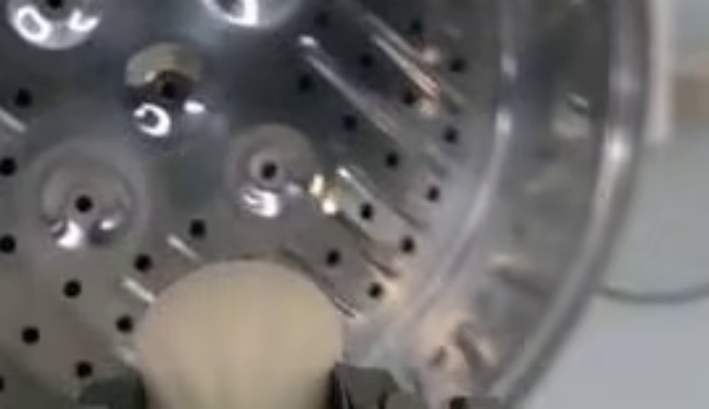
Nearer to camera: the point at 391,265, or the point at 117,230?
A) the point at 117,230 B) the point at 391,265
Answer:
A)
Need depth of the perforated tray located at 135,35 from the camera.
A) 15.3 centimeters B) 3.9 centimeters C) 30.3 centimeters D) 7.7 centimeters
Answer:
C)
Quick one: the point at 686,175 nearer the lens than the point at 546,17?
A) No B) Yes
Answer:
A)
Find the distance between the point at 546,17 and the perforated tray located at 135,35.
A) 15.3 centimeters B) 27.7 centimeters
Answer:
A)
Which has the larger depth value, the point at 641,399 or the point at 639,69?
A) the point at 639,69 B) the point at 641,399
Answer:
B)
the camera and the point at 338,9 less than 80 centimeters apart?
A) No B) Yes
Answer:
B)
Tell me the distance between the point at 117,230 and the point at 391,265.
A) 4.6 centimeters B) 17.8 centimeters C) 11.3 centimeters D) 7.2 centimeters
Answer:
C)
